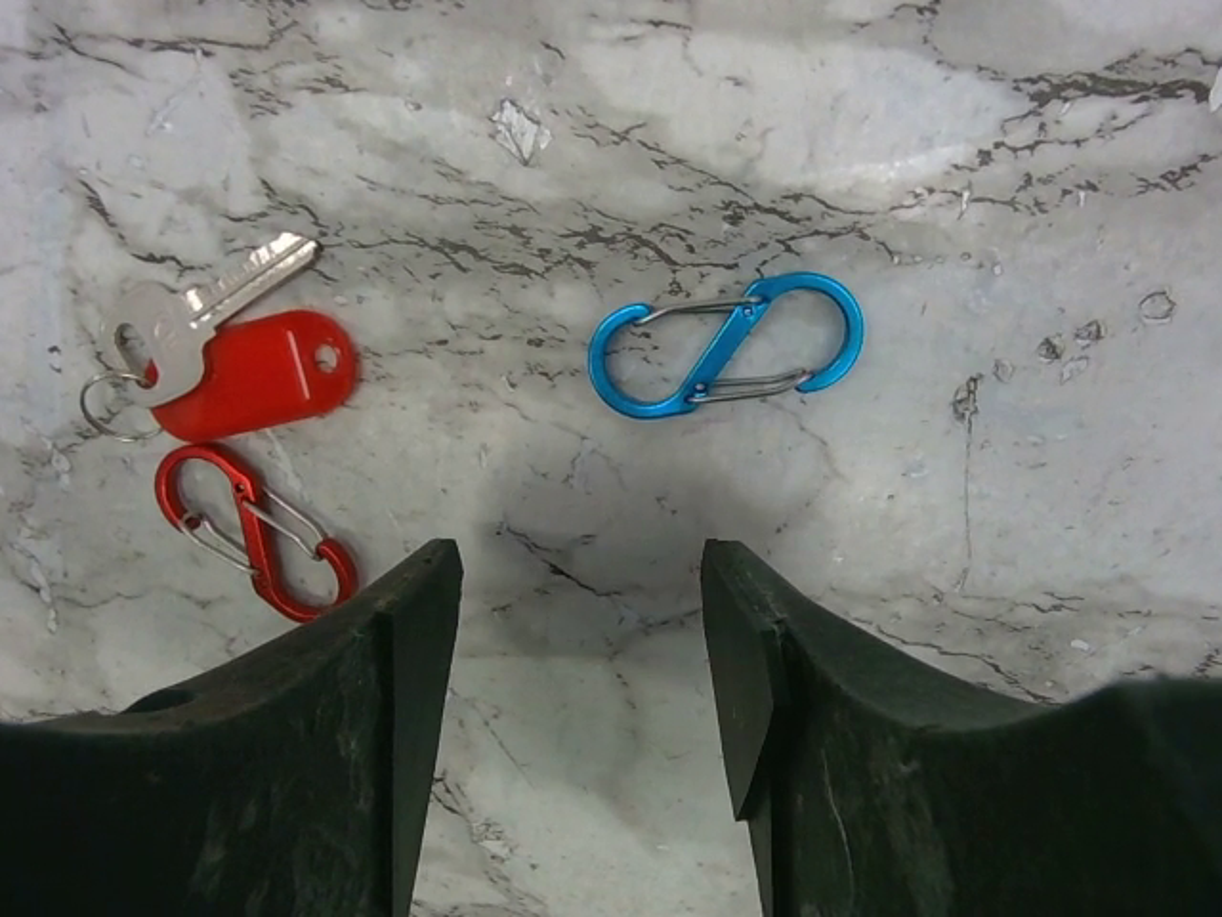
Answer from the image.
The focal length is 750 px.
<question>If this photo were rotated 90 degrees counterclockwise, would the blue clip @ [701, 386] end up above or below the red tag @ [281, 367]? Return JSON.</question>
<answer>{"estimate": "above"}</answer>
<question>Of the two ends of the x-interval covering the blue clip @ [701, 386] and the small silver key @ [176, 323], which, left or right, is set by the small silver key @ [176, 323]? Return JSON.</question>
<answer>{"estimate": "left"}</answer>
